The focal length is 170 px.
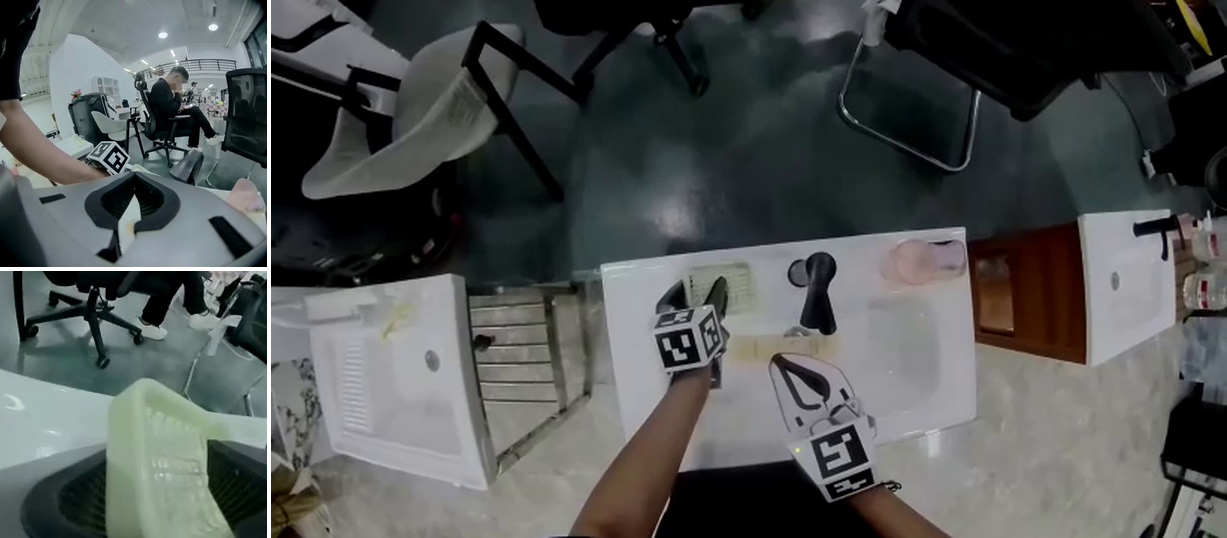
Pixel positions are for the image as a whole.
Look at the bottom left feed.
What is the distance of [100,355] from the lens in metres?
0.800

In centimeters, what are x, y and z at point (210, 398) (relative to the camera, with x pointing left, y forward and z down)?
(-45.8, 99.4, -2.4)

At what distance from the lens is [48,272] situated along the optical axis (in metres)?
0.540

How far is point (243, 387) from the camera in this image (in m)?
1.218

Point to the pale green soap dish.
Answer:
(164, 483)

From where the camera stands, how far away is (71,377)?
76.3 centimetres

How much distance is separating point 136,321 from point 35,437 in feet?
3.697

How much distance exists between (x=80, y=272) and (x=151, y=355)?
650mm

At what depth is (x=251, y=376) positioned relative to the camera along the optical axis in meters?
1.397

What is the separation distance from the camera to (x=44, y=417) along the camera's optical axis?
0.385 feet

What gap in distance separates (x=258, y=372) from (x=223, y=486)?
1.920 meters

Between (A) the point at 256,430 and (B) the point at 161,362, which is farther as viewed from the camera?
(B) the point at 161,362

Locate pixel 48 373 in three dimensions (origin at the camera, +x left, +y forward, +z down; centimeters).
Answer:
(36.6, 73.1, -11.6)

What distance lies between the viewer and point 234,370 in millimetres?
1333

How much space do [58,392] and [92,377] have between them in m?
0.696

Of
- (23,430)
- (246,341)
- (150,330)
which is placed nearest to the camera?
(23,430)

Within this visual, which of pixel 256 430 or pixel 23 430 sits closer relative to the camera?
pixel 23 430

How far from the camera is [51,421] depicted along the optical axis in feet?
0.387
